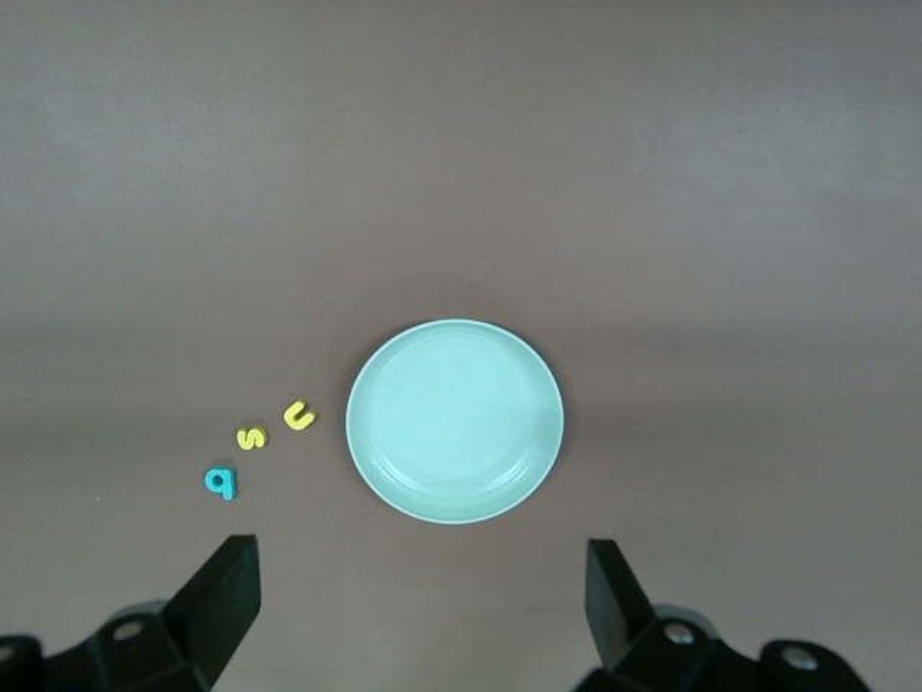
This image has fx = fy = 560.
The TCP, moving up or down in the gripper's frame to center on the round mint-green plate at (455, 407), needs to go 0.04 metres down.
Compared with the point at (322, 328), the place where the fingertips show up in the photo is lower.
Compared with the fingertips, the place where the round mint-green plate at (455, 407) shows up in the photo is higher.
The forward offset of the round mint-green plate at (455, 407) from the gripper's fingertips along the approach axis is 0.36 metres.
